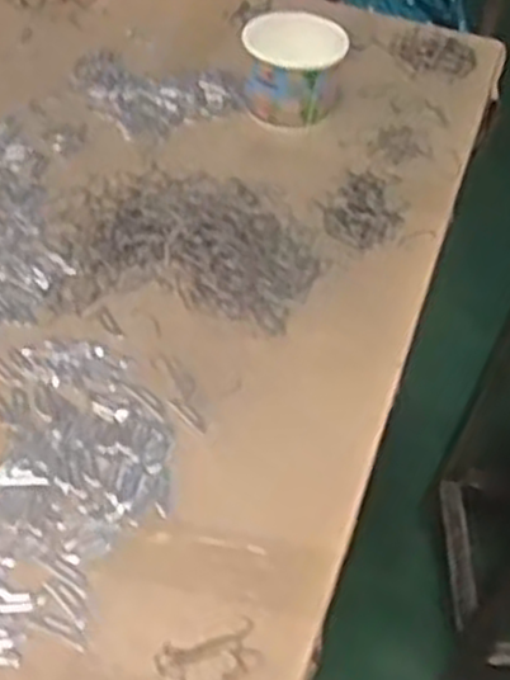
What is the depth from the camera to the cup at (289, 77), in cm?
90.1
